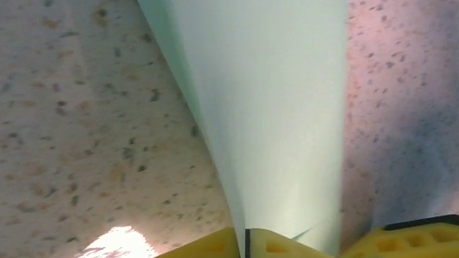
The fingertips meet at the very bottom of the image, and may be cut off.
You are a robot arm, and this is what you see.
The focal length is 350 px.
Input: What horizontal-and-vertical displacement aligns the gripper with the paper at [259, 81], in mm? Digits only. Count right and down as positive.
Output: (4, -29)
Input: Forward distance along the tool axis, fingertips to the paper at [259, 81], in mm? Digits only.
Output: 44
